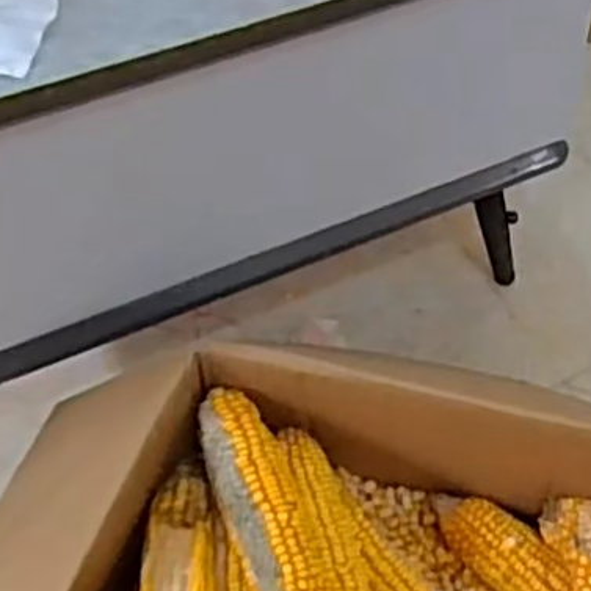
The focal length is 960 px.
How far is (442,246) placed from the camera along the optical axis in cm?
108.4

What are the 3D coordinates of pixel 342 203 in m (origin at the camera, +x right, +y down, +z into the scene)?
(0.040, -0.078, 0.800)

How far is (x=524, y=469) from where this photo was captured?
69.4cm

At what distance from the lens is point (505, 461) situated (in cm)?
69.5

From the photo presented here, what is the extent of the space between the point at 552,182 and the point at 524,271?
13.0 centimetres

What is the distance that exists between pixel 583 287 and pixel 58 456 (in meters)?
0.580

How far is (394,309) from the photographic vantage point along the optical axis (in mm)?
1040

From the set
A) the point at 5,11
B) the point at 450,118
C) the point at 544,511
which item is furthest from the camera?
the point at 450,118

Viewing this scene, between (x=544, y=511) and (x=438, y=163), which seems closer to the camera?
(x=544, y=511)

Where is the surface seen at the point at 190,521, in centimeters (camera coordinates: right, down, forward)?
(-6.7, 14.5, 65.4)

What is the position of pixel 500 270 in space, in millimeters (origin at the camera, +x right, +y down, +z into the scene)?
(221, -27, 1019)

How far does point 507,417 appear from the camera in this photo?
0.690 metres

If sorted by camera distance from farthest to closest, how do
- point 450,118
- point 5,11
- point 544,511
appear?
point 450,118, point 544,511, point 5,11

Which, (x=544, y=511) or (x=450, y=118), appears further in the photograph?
(x=450, y=118)

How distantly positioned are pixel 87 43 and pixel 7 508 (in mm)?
367

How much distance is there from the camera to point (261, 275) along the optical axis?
0.811 metres

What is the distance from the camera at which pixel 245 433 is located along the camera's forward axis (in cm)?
65.7

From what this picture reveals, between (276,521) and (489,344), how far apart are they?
0.464 metres

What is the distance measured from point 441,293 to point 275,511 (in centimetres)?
48.3

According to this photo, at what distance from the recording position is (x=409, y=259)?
1.079 meters

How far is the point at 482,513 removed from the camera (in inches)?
27.97

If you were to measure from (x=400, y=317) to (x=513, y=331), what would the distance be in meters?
0.121
